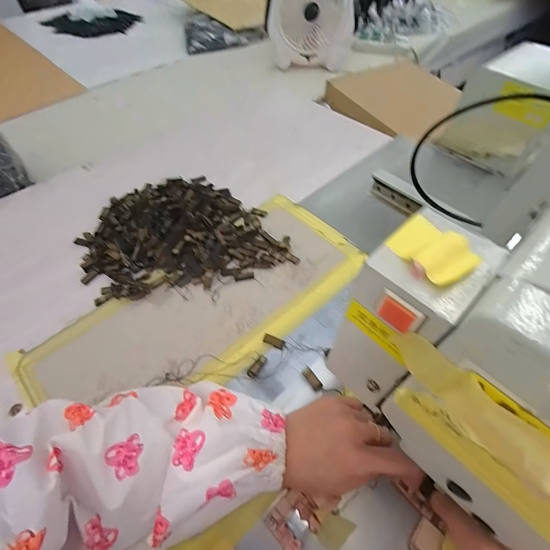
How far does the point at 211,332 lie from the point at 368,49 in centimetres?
108.6

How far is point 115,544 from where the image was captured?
0.243m

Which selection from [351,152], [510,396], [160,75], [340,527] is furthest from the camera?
[160,75]

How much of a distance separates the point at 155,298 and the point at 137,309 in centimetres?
2.4

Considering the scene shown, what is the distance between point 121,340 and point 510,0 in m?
2.070

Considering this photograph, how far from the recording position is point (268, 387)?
34.9cm

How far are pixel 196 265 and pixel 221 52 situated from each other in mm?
966

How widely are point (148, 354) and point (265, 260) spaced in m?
0.187

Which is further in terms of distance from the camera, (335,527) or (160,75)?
(160,75)

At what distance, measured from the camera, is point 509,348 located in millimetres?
112

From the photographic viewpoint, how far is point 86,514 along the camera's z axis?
24.7 cm

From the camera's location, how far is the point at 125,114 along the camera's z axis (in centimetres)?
90.9

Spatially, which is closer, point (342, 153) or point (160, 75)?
point (342, 153)

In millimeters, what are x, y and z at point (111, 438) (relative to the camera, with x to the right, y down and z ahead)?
(-127, 127, 253)

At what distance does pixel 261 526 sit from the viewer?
0.276 metres

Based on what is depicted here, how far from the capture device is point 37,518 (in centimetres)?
20.2

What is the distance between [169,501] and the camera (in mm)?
237

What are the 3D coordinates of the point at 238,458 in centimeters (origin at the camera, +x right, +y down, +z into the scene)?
(-2.8, 14.3, 25.4)

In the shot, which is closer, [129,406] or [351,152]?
[129,406]

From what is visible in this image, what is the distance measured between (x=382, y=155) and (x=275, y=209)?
0.249 meters

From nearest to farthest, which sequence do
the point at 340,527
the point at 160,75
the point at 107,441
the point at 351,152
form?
the point at 107,441 < the point at 340,527 < the point at 351,152 < the point at 160,75

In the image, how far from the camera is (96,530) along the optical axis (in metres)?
0.242

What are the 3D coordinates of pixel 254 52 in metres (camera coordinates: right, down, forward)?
(-0.066, -0.732, 1.073)
